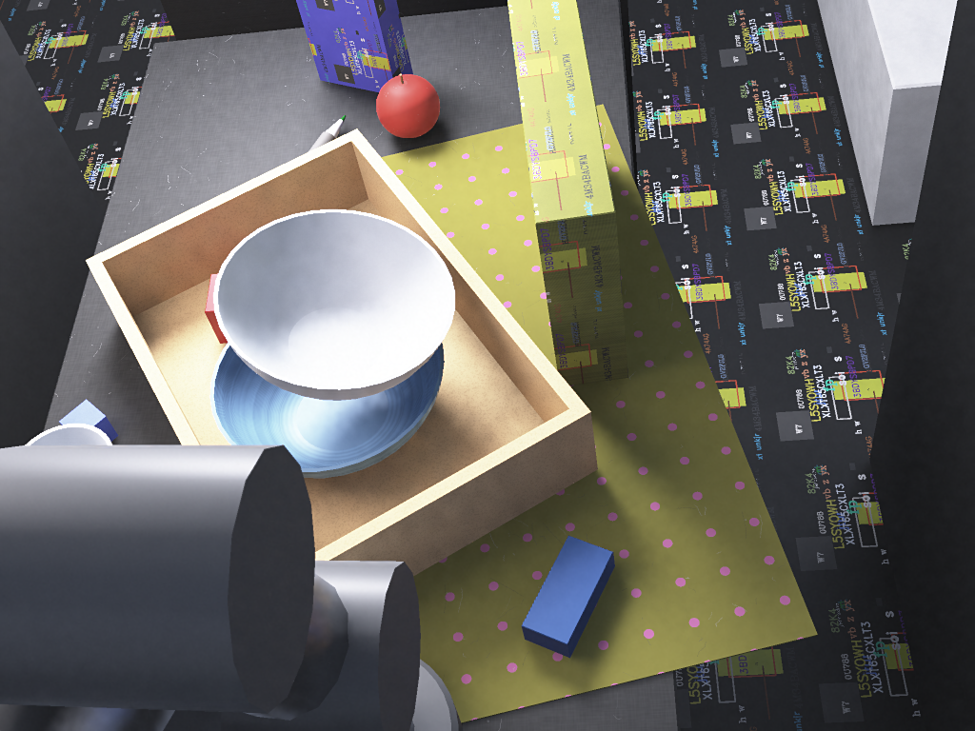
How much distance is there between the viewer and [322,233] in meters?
0.988

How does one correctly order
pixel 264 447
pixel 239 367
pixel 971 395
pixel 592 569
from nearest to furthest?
pixel 264 447 < pixel 592 569 < pixel 239 367 < pixel 971 395

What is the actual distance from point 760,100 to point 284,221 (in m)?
1.783

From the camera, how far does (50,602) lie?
0.443 meters

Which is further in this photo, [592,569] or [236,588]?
[592,569]

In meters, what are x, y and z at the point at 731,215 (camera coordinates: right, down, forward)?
(0.464, -0.285, 2.357)

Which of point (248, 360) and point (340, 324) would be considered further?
point (340, 324)

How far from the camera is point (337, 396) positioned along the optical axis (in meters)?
0.884

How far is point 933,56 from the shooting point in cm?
206.8

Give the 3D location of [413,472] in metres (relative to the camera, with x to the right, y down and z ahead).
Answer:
(-0.057, 0.082, 0.954)

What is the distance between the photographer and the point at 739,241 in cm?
231.4

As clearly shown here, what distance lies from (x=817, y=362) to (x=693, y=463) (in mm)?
1264

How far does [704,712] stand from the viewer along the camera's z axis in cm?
177.3

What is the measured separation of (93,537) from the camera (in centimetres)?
44.5

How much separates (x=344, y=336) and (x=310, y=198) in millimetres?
192

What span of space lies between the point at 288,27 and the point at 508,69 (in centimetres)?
33.3

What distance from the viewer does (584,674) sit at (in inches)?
32.99
